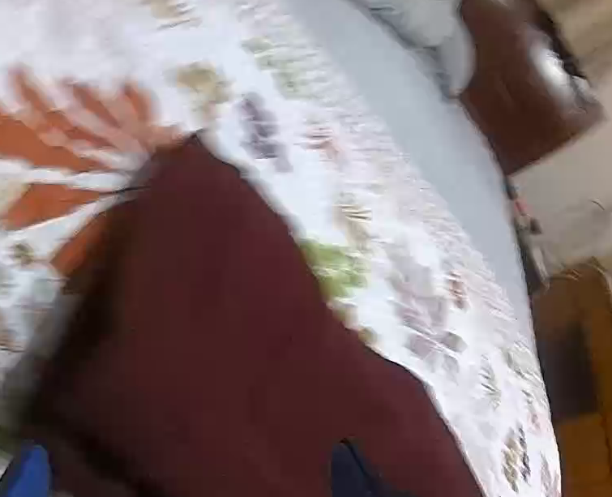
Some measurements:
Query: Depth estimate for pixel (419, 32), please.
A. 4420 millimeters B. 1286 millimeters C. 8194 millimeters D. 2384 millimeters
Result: B. 1286 millimeters
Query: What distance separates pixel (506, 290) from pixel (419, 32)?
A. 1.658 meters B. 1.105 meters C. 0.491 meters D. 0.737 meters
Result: D. 0.737 meters
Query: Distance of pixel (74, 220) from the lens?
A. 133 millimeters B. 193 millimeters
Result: B. 193 millimeters
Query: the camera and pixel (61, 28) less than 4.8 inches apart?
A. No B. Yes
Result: A. No
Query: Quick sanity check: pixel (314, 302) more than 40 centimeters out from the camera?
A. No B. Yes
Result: A. No
